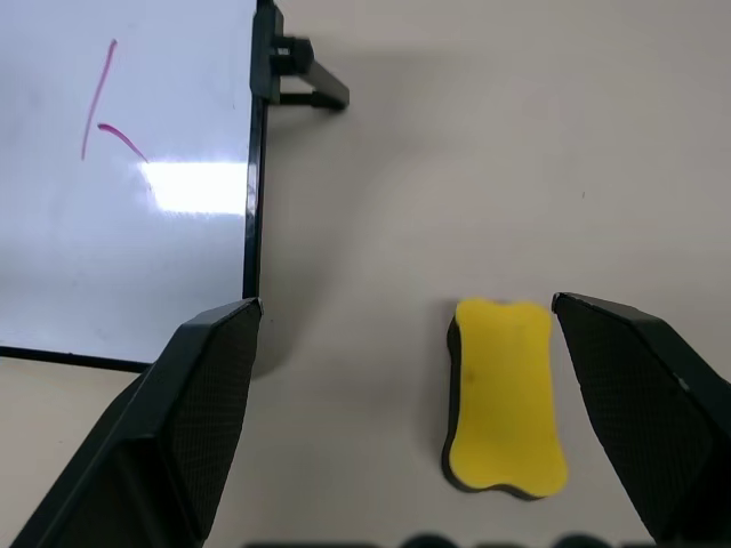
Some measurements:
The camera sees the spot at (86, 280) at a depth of 18.1 cm.
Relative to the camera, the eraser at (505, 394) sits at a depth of 17.0 cm.
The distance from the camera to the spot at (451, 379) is 18.0 cm.
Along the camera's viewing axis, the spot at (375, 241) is 20.8 cm out.
